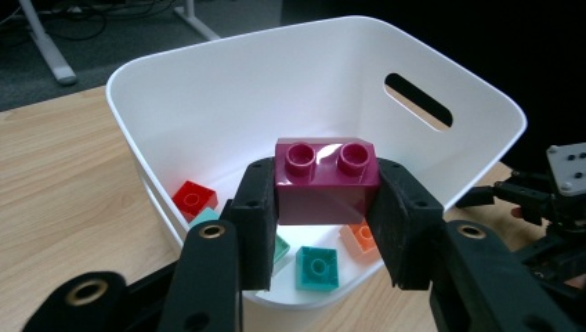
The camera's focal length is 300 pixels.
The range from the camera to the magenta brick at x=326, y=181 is 9.2 cm.
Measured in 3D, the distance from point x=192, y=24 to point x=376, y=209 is 196.6 cm.
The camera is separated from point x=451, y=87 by 26.8 cm.
